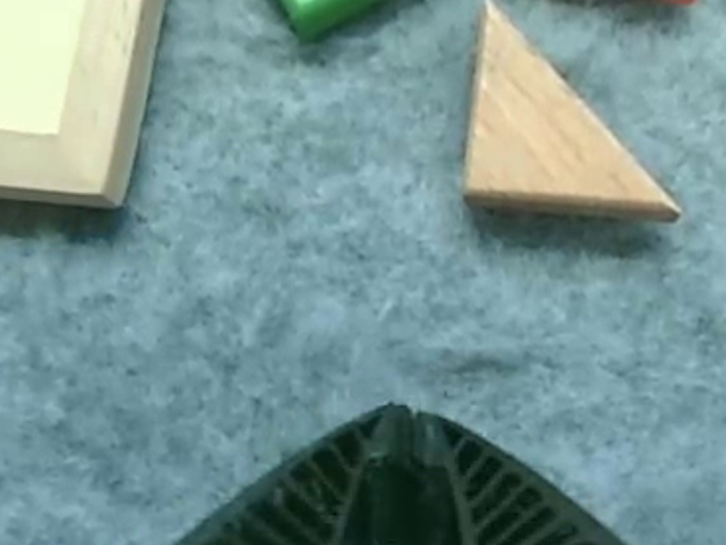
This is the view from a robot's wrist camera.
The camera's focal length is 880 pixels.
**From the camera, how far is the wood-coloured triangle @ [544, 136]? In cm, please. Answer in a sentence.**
Looking through the camera, the wood-coloured triangle @ [544, 136] is about 14.1 centimetres away.

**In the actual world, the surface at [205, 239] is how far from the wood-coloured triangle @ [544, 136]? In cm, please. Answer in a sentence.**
Measured in 3D, the distance from the surface at [205, 239] to the wood-coloured triangle @ [544, 136] is 6.0 centimetres.

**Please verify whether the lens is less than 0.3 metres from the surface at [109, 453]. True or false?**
true

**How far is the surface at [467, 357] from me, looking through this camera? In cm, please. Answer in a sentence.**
Relative to the camera, the surface at [467, 357] sits at a depth of 14.5 centimetres.

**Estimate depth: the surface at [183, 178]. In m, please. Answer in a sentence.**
The range from the camera to the surface at [183, 178] is 0.158 metres.

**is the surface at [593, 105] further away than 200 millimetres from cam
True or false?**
false

